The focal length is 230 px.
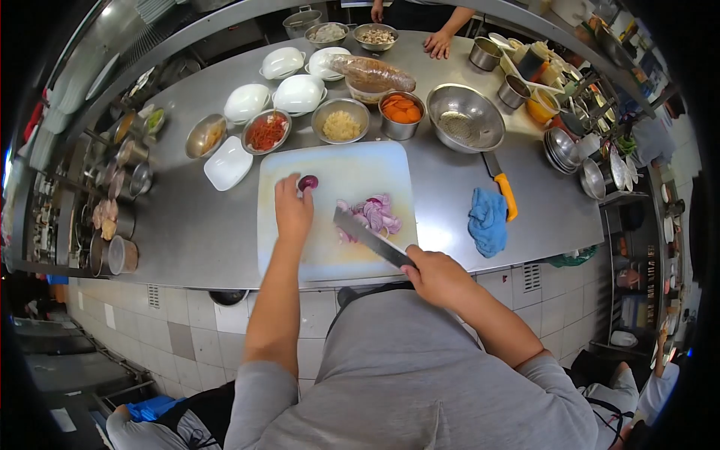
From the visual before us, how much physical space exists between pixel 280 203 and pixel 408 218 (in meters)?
0.295

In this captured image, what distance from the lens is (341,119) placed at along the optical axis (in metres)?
0.616

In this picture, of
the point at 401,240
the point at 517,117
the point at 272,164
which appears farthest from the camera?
the point at 517,117

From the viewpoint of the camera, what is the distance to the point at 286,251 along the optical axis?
0.408 metres

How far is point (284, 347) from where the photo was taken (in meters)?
0.333

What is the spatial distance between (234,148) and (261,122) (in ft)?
0.379

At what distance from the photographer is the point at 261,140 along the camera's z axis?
0.604 metres

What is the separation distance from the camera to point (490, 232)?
526mm

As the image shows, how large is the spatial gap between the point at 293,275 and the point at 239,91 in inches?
24.52

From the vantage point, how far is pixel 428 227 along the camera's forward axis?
615 millimetres

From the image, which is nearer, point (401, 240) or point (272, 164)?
point (401, 240)

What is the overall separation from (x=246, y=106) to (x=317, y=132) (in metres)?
0.281

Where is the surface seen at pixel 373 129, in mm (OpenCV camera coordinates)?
(52, -287, 631)

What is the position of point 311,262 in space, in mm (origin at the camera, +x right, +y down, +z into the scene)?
(-105, 82, 546)

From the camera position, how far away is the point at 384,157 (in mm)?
565

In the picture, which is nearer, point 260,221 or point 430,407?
point 430,407

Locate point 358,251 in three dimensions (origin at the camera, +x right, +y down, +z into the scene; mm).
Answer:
(7, 54, 523)

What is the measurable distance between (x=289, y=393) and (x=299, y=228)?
11.57 inches

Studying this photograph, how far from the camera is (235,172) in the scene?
1.999ft

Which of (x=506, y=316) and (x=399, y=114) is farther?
(x=399, y=114)

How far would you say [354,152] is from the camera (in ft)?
1.864

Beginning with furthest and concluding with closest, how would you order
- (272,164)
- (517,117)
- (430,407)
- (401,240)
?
(517,117), (272,164), (401,240), (430,407)

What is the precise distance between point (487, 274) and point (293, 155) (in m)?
1.415
